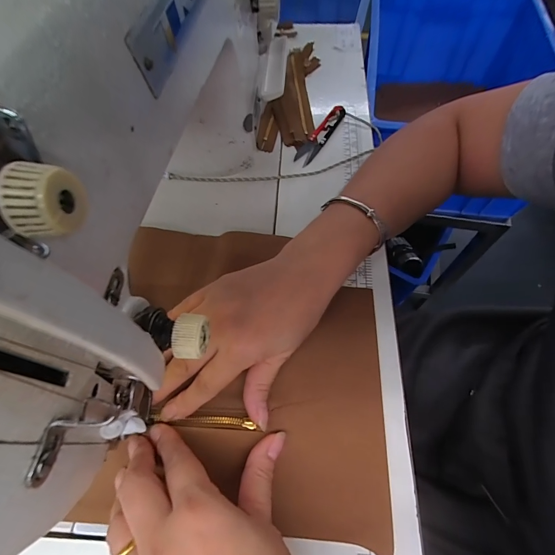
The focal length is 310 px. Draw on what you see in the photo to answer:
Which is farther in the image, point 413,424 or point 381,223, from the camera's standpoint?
point 413,424

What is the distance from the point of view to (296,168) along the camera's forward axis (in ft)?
1.19

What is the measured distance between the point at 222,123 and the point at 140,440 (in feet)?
0.93

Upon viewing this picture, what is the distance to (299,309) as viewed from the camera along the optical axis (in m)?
0.22

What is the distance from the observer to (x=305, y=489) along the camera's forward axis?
0.689 ft

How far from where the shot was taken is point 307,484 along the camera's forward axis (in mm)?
211

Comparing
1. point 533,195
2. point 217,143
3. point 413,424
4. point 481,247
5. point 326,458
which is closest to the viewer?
point 326,458

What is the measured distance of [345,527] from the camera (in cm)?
20.0

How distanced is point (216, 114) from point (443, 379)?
0.41 m

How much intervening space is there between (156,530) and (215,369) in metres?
0.09

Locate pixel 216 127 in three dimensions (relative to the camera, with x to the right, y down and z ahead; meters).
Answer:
(-0.060, -0.147, 0.308)

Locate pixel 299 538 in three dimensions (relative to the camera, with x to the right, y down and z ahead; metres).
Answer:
(0.014, 0.169, 0.199)

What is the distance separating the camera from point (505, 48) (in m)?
0.75

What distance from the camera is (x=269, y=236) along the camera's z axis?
0.31 metres

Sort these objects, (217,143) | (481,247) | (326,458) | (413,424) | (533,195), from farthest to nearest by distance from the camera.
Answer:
(481,247) → (413,424) → (217,143) → (533,195) → (326,458)

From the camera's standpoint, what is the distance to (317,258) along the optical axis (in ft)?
0.76

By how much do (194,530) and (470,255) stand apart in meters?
0.81

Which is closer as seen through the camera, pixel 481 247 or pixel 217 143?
pixel 217 143

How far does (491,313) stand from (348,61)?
1.461ft

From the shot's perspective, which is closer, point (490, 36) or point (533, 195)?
point (533, 195)

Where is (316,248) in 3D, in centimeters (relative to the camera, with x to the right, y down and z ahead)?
(3.0, -2.2, 23.5)

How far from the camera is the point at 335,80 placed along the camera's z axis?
0.58 m

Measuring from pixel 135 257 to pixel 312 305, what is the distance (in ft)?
0.60
